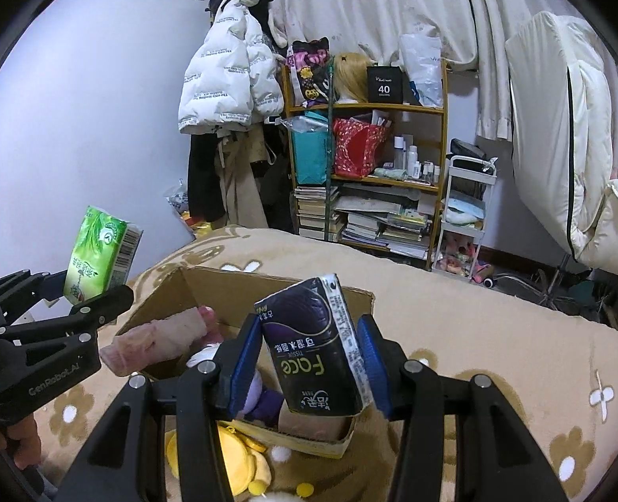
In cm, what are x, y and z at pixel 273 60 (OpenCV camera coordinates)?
(-15.6, -82.7, 81.3)

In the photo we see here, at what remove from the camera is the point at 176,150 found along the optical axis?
1.09m

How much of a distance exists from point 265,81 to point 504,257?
1.45 metres

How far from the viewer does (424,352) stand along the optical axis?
0.902 feet

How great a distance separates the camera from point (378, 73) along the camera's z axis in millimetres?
749

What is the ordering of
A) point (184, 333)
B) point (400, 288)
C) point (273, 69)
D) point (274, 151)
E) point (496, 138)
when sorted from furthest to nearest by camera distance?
point (274, 151) → point (273, 69) → point (496, 138) → point (400, 288) → point (184, 333)

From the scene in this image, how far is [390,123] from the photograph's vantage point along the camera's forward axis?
90.8 cm

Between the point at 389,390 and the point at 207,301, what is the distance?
296mm

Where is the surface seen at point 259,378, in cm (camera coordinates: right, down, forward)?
(-4.6, 11.9, 20.3)

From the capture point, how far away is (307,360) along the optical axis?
0.319ft

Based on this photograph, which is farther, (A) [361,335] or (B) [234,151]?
(B) [234,151]

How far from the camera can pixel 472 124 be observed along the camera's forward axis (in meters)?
0.83

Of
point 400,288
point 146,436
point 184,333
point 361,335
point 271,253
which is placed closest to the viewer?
point 146,436

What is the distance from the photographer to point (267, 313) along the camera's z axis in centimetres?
11.0

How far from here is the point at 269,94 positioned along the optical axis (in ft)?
2.82

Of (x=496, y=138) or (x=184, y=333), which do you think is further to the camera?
(x=496, y=138)

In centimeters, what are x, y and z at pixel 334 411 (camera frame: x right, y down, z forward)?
(1.1, 7.0, 9.0)

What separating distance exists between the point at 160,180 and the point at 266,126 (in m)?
0.62

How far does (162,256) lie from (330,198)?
0.96 metres

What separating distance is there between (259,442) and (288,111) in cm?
112.5

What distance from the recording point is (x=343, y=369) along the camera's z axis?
0.09 meters

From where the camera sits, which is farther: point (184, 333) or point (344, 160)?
point (344, 160)

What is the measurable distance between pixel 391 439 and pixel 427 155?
1110 mm
